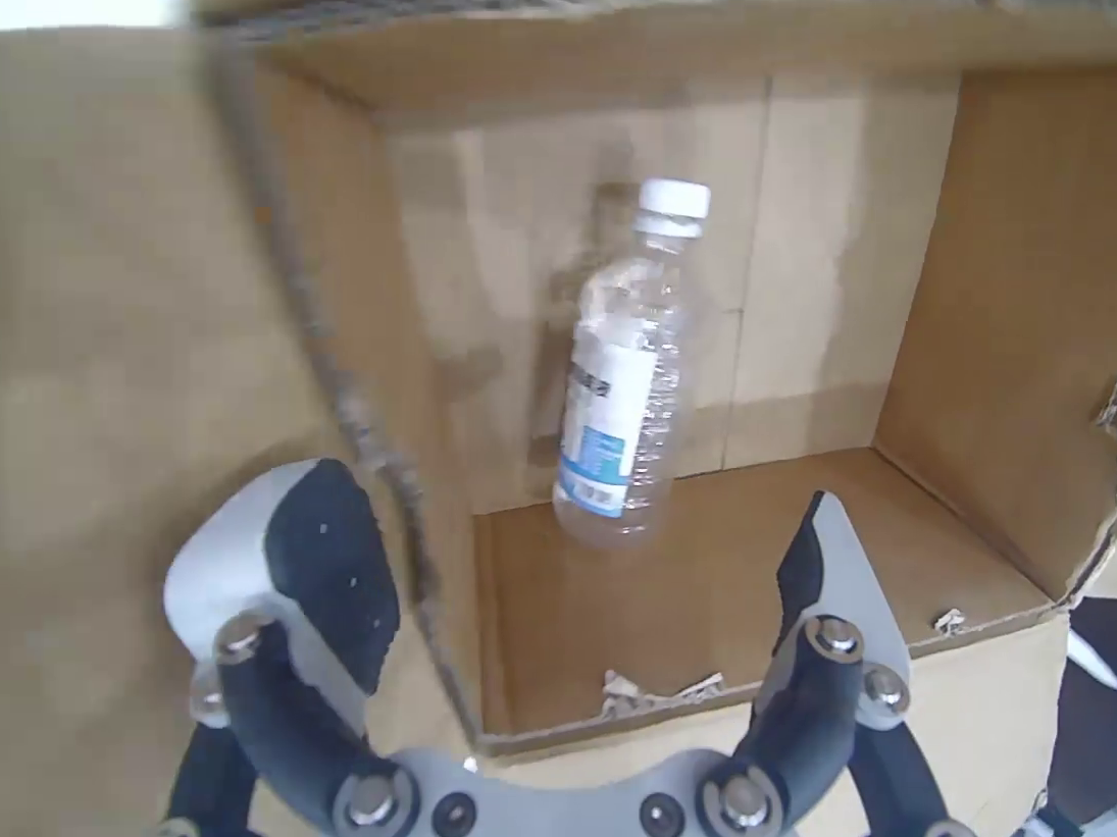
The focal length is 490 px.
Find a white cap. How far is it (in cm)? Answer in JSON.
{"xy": [674, 208], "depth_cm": 19.9}
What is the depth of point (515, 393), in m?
0.28
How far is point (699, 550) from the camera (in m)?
0.28
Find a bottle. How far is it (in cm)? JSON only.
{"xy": [638, 309], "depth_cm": 21.8}
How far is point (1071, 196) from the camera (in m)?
0.19
